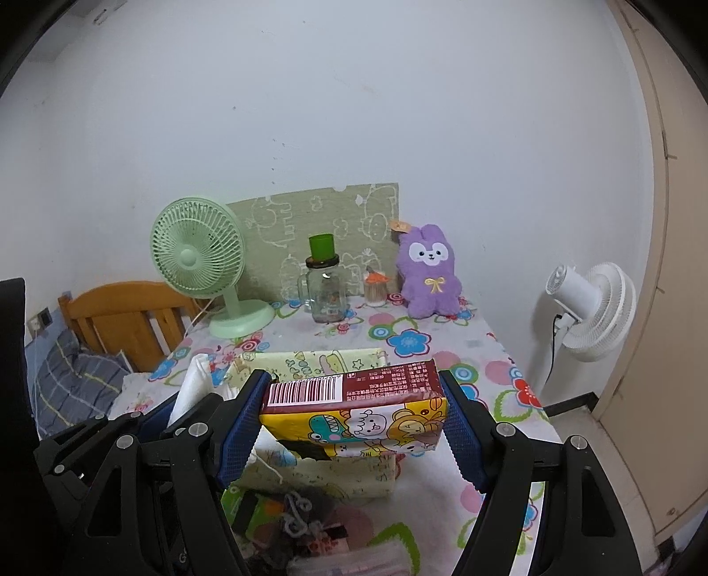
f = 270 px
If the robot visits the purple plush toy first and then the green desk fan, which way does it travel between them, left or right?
left

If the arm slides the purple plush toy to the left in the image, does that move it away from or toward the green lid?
toward

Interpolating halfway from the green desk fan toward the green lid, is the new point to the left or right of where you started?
right

